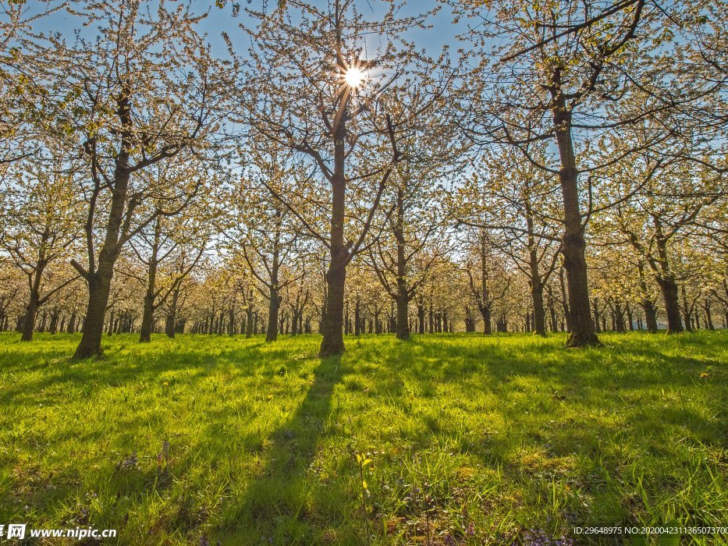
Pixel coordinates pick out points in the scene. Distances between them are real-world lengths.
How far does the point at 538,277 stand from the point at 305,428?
2051 centimetres

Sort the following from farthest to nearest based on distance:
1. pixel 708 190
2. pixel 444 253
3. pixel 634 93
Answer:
pixel 444 253
pixel 708 190
pixel 634 93

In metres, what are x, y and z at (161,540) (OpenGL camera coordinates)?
(-1.48, -1.95, -2.36)

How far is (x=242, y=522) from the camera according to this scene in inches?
103

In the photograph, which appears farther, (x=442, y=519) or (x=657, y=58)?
(x=657, y=58)

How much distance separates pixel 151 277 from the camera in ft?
68.8

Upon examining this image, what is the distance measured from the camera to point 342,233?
37.6ft

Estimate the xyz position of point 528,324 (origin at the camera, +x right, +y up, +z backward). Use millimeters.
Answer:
(30293, -9583, -63016)

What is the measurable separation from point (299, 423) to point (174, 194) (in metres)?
13.0

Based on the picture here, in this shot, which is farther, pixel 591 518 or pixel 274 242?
pixel 274 242

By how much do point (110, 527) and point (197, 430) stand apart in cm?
186

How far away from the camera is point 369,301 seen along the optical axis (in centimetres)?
4622

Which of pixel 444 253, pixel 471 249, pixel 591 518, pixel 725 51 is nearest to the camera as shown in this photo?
pixel 591 518

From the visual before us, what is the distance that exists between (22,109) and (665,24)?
11.1 meters

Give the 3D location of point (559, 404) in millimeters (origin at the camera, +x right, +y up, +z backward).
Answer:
(2858, -1934, -5032)

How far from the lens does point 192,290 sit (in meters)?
35.8

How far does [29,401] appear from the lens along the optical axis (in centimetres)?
547

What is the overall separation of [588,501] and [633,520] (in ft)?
0.91

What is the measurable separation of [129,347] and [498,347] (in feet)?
51.7

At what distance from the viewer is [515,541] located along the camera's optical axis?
242 cm

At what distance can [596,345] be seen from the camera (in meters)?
10.5

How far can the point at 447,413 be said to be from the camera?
4866 millimetres

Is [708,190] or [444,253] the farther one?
[444,253]
